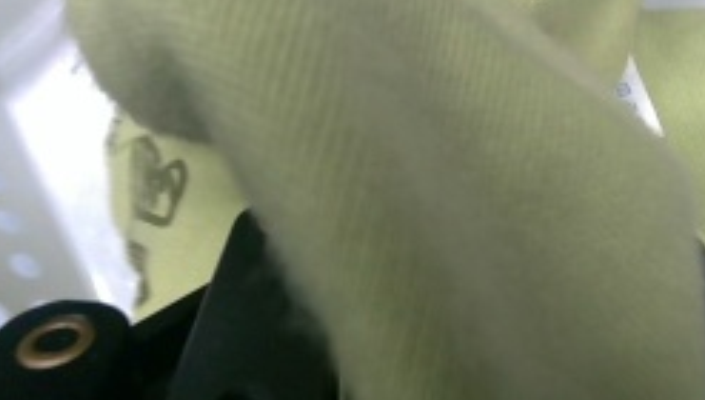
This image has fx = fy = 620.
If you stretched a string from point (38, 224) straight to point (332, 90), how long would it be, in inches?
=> 6.8 in
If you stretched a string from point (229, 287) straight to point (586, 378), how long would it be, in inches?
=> 1.6 in
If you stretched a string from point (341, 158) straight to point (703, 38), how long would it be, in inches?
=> 5.0 in
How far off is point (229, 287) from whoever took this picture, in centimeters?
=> 7.5 cm
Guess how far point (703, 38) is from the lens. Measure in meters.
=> 0.146 m
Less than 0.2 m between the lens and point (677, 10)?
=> Yes
